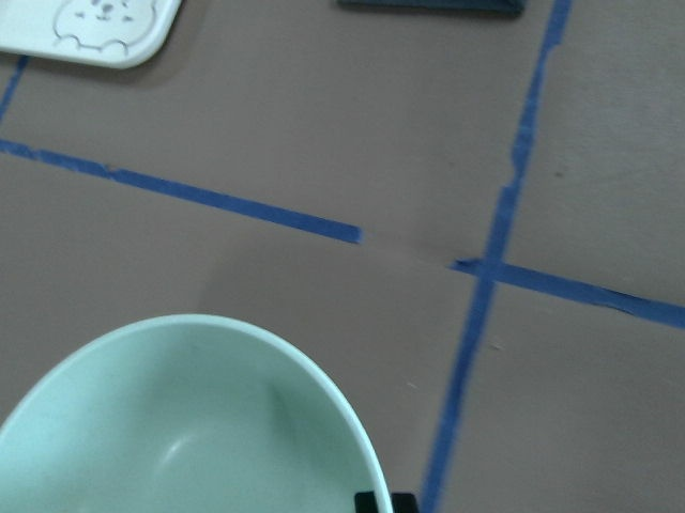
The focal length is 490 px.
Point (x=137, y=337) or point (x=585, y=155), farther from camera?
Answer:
Point (x=585, y=155).
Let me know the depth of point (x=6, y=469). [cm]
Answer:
16.7 cm.
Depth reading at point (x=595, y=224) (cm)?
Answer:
24.1 cm.
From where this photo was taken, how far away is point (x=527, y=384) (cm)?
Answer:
23.3 cm.
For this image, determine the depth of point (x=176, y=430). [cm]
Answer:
20.3 cm.
